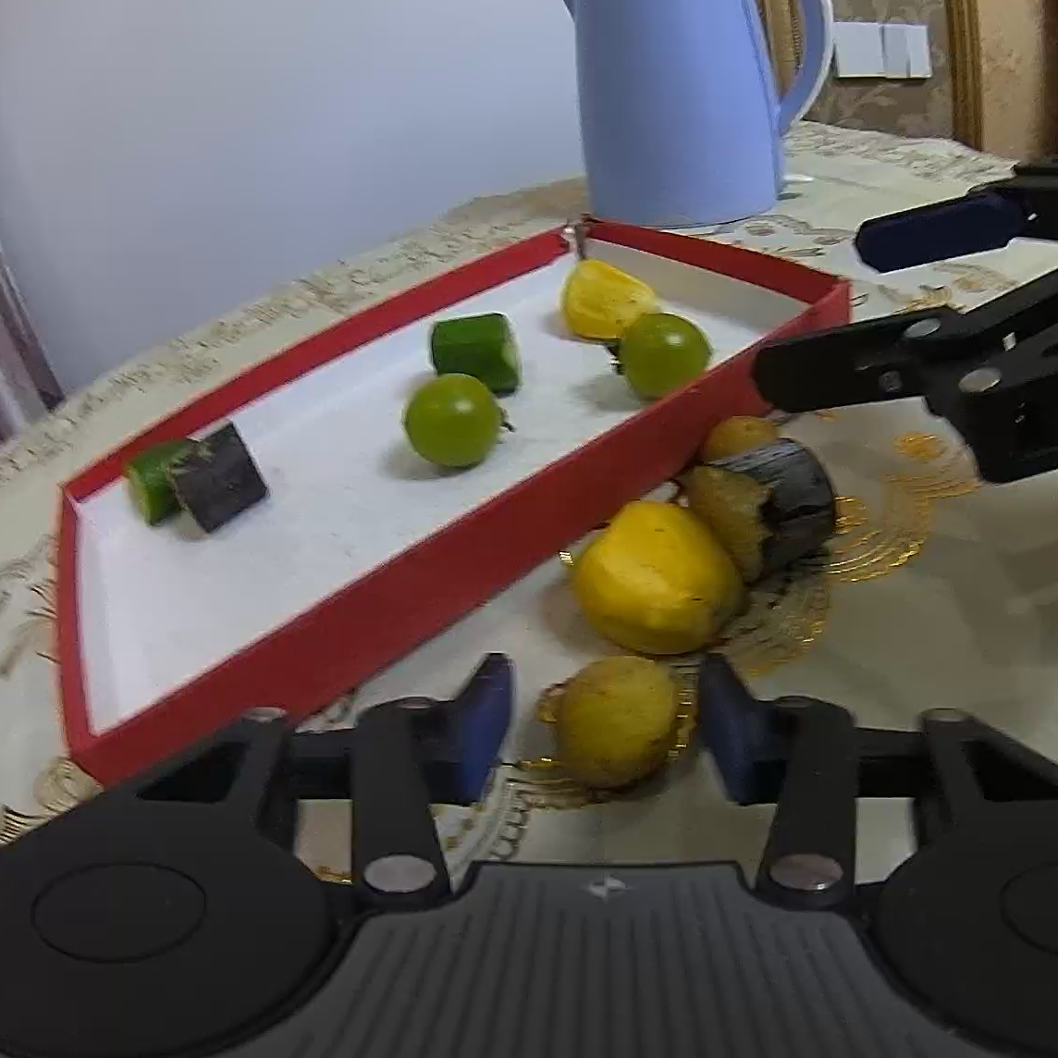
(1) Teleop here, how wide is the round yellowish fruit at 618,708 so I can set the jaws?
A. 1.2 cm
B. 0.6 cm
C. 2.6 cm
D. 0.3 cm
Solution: C.
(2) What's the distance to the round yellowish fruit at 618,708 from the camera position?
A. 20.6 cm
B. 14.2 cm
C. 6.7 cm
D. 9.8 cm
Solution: B.
